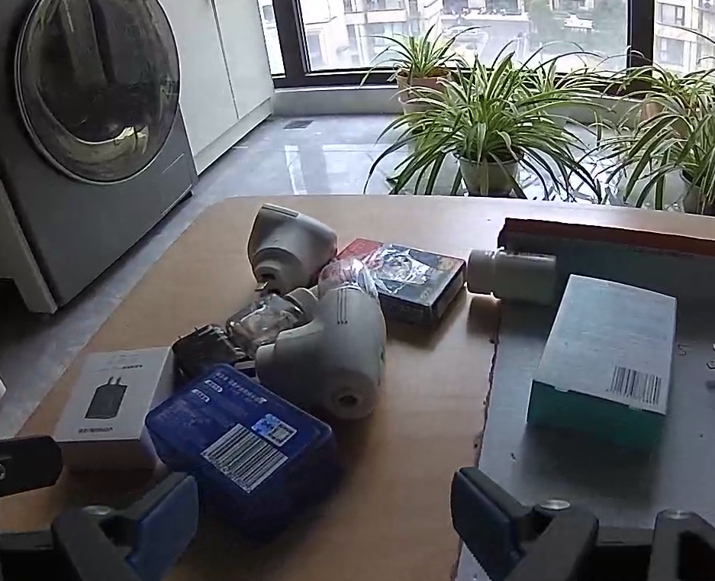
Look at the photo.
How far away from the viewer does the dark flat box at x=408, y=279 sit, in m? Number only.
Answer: 0.362
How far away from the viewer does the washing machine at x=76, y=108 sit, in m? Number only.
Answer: 0.975
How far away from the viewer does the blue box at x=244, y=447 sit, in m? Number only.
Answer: 0.242
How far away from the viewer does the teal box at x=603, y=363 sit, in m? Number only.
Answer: 0.260
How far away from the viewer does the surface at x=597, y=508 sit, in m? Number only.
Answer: 0.226
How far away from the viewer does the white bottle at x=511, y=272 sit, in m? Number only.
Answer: 0.339
